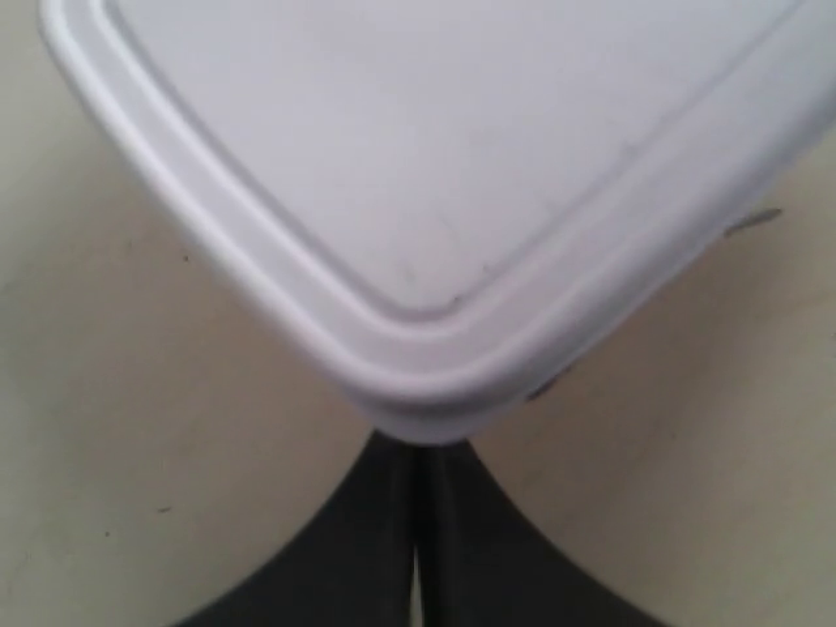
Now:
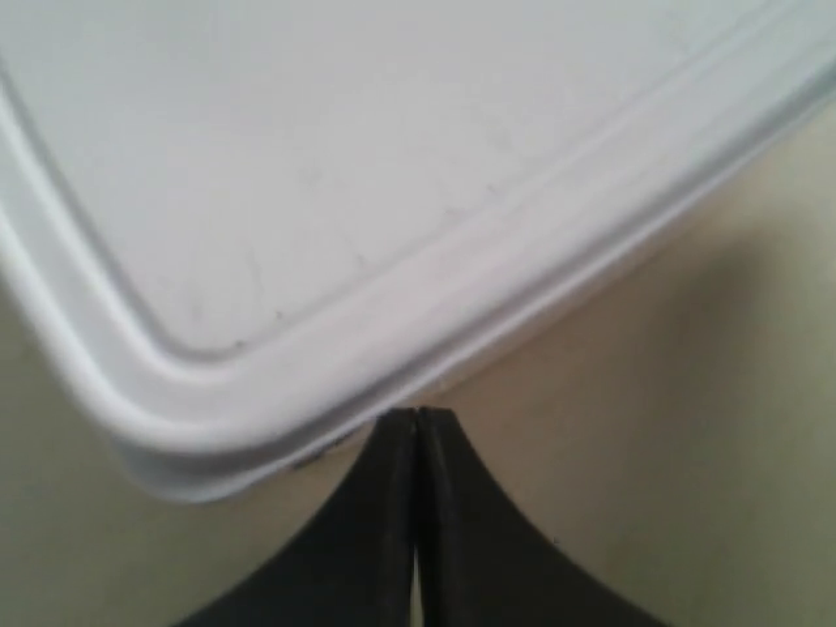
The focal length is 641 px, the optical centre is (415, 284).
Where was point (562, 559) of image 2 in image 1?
on the gripper
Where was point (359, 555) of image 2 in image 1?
on the gripper
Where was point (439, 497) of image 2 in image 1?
on the gripper
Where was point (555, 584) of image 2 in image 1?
on the gripper
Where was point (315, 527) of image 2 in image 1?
on the gripper
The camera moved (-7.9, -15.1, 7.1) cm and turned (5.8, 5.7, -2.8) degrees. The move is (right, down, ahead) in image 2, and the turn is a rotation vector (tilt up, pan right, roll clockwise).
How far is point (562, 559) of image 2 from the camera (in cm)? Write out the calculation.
Match in image 1: it moves with the camera, so can't triangulate
Depth by eye ≈ 7.1 cm
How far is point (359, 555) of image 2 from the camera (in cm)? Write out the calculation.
Match in image 1: it moves with the camera, so can't triangulate
Depth by eye ≈ 7.1 cm
